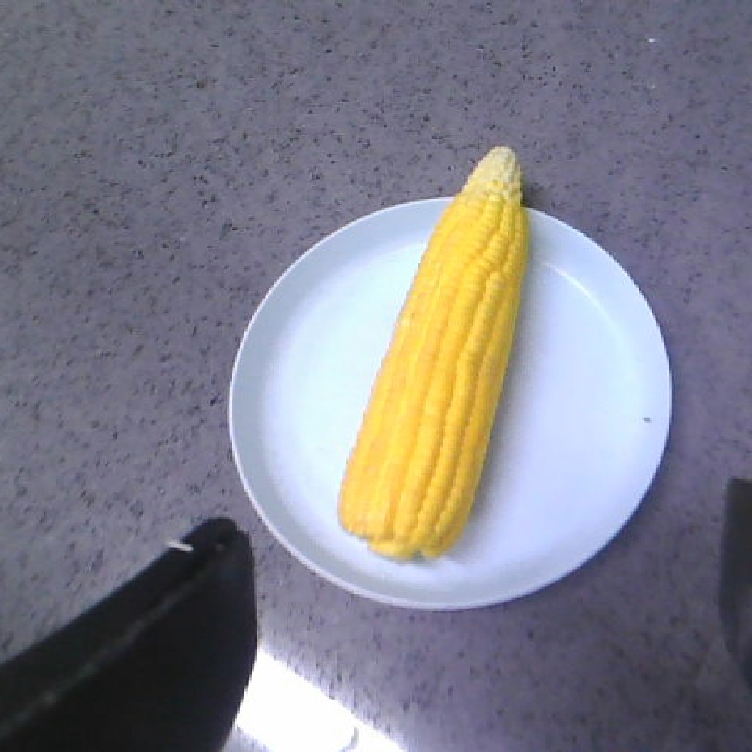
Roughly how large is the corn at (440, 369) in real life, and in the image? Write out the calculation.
Physical span ≈ 18.1 cm
Endpoints: (390, 555), (501, 148)
Apparent span = √((501 - 390)² + (555 - 148)²) = 422 px
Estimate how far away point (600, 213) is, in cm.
37.1
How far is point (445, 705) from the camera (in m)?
0.29
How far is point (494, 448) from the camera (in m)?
0.33
